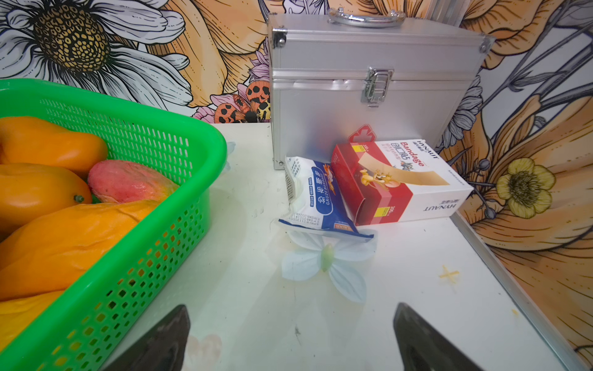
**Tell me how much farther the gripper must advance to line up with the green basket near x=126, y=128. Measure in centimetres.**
18.4

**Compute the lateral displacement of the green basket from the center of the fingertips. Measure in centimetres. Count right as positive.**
-19.3

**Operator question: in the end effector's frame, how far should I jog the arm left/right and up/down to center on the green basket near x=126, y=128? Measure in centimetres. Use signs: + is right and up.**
-19.3, 4.4

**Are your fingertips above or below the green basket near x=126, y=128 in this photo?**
below

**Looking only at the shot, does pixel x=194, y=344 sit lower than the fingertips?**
yes

